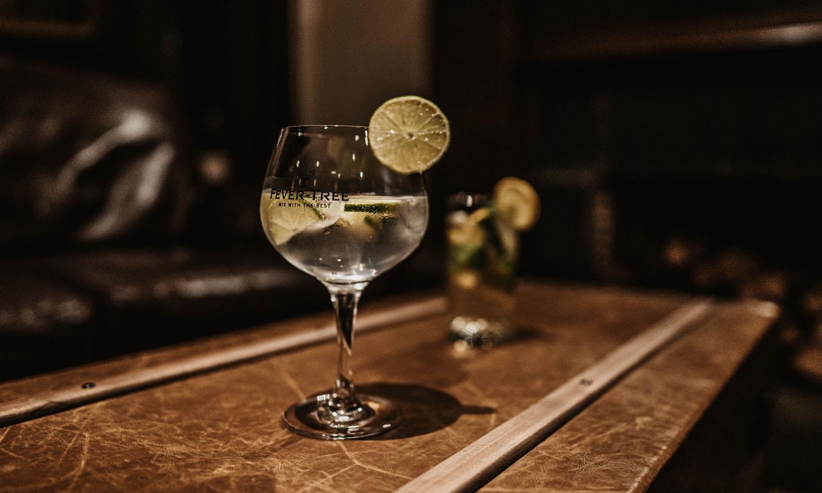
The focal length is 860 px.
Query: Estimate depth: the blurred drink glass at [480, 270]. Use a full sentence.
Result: Looking through the camera, the blurred drink glass at [480, 270] is about 774 mm away.
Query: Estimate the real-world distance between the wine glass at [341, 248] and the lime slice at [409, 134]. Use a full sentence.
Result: The distance from the wine glass at [341, 248] to the lime slice at [409, 134] is 86 mm.
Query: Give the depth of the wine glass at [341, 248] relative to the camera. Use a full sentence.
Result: The distance from the camera to the wine glass at [341, 248] is 533 mm.
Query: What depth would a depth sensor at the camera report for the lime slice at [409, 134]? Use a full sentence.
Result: Judging by eye, the lime slice at [409, 134] is 552 mm from the camera.
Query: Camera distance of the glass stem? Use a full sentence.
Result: In camera coordinates, the glass stem has a depth of 574 mm.
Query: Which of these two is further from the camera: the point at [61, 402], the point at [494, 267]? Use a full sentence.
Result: Looking at the point at [61, 402] and the point at [494, 267], the one further back is the point at [494, 267].
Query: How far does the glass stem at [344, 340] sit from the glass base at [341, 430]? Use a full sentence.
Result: From the glass base at [341, 430] to the glass stem at [344, 340] it is 64 mm.
